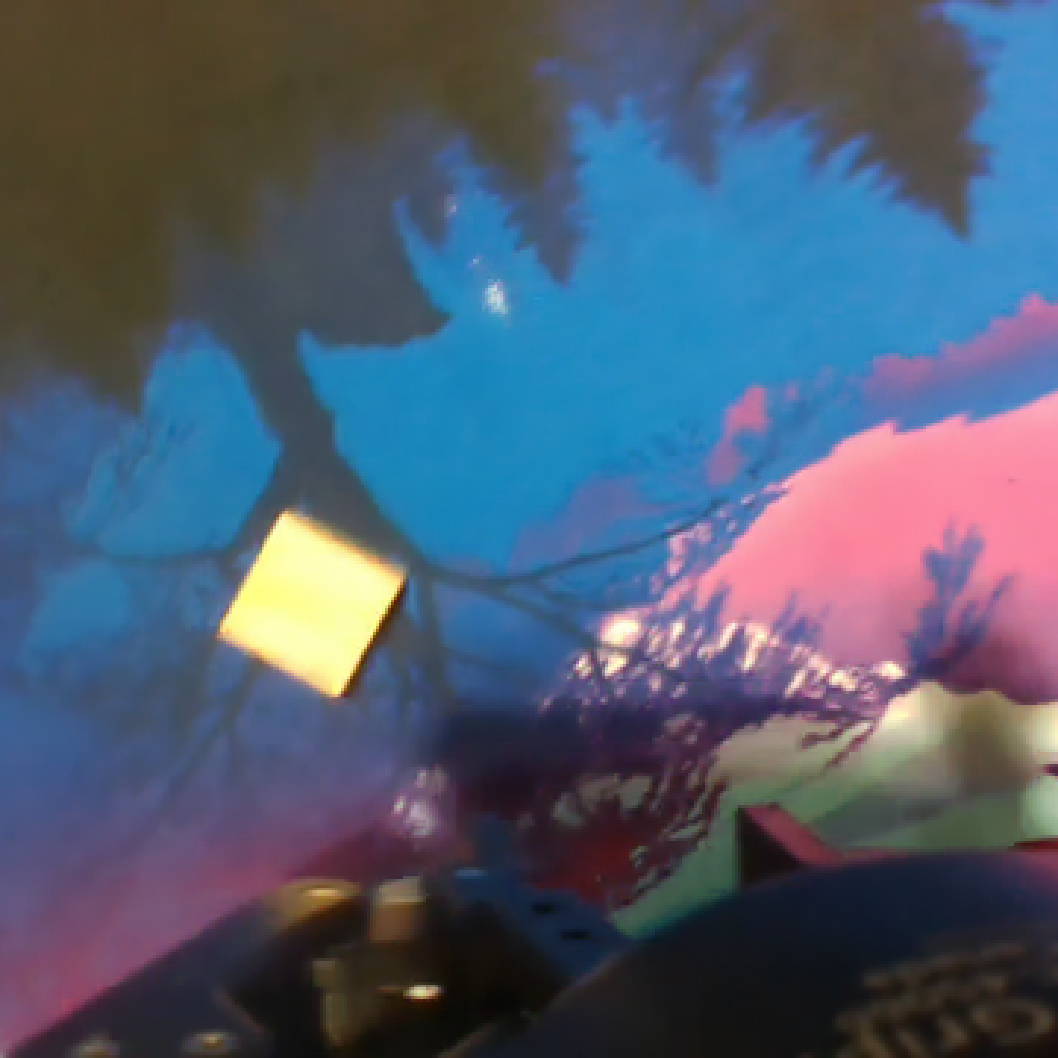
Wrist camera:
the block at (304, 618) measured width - 3.0 centimeters
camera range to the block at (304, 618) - 28.6 centimeters
